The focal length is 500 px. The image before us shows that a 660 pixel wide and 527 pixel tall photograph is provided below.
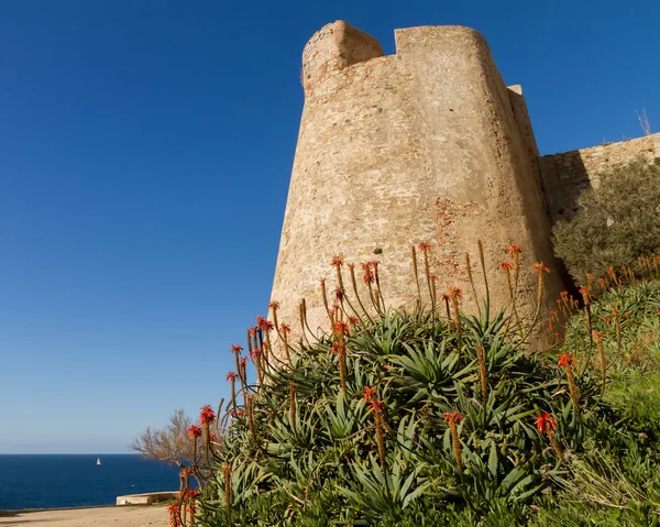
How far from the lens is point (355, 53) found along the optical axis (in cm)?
1298

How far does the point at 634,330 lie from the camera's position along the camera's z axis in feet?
27.9

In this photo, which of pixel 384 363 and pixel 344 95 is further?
pixel 344 95

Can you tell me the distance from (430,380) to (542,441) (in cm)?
101

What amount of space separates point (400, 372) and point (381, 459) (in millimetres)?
1248

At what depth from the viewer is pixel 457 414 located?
3.47 meters

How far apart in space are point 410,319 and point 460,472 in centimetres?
241

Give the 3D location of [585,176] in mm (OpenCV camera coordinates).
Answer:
(6753, -2295, 13203)

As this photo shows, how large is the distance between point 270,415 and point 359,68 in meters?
9.77

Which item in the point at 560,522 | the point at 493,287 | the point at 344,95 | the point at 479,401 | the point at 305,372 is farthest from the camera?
the point at 344,95

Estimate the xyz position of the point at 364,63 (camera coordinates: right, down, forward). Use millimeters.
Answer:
(858, -4955, 12375)

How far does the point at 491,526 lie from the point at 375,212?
812 centimetres

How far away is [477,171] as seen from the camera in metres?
10.9

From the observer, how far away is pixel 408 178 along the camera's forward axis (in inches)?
428

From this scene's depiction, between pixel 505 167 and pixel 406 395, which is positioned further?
pixel 505 167

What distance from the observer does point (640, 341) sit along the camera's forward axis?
779 centimetres

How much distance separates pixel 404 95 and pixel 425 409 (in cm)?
909

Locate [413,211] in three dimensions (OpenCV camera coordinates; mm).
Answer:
(1758, -1095, 10586)

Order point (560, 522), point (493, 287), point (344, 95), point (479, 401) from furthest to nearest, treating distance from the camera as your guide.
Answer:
point (344, 95), point (493, 287), point (479, 401), point (560, 522)

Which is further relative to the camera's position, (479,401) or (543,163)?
(543,163)

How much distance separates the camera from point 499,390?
4.25 meters

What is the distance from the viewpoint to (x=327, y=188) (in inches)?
447

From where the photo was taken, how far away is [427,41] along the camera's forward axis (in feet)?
39.6
